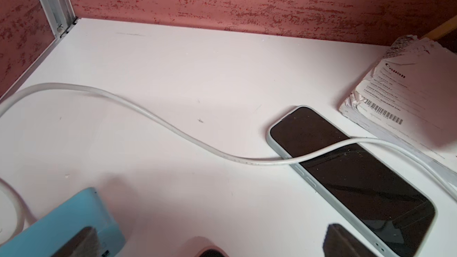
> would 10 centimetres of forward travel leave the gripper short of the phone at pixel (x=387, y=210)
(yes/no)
no
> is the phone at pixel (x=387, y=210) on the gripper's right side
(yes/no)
yes
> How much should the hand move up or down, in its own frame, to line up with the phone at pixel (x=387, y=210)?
down by 8.2 centimetres
